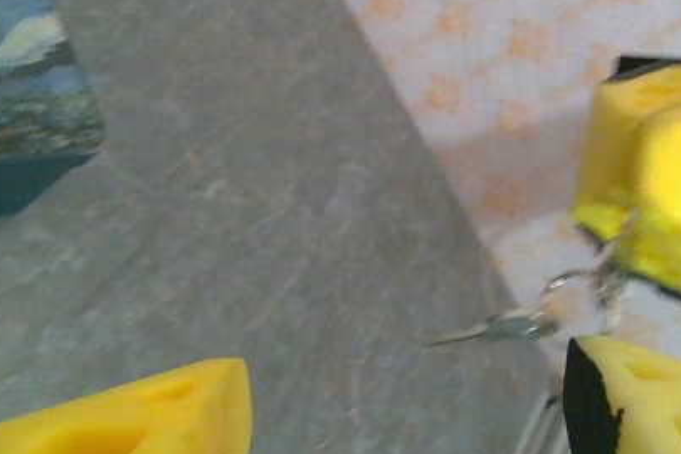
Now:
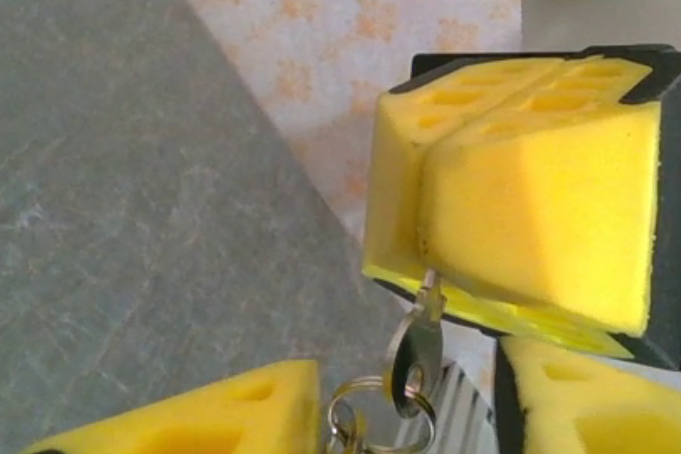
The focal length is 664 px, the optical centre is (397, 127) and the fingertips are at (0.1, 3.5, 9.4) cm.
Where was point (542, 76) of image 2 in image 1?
out of view
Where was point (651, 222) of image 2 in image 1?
out of view
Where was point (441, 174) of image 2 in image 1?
[650, 140]
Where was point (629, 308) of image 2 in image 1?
out of view
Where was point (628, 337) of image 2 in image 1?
out of view
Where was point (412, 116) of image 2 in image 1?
[629, 98]
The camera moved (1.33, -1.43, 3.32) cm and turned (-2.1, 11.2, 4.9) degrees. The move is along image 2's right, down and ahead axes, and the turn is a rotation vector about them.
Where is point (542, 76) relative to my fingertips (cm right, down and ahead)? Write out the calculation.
In image 1: out of view, so can't triangulate
Depth by eye ≈ 12.3 cm
Right of the camera = (x - centre x) × depth / focal length = (542 - 397) × 12.3 / 664 = 2.7 cm
Down from the camera = (y - centre y) × depth / focal length = (76 - 127) × 12.3 / 664 = -0.9 cm
From the fingertips = (right, down, depth) - fingertips = (2.7, -0.9, 12.3) - (0.1, 3.5, 9.4) = (2.6, -4.4, 2.9) cm
Would the fingertips close on that exact spot? no
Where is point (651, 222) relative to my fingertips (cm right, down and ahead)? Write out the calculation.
In image 1: out of view, so can't triangulate
Depth by eye ≈ 9.3 cm
Right of the camera = (x - centre x) × depth / focal length = (651 - 397) × 9.3 / 664 = 3.6 cm
Down from the camera = (y - centre y) × depth / focal length = (222 - 127) × 9.3 / 664 = 1.3 cm
From the fingertips = (right, down, depth) - fingertips = (3.6, 1.3, 9.3) - (0.1, 3.5, 9.4) = (3.5, -2.2, -0.1) cm
Would the fingertips close on that exact spot? no
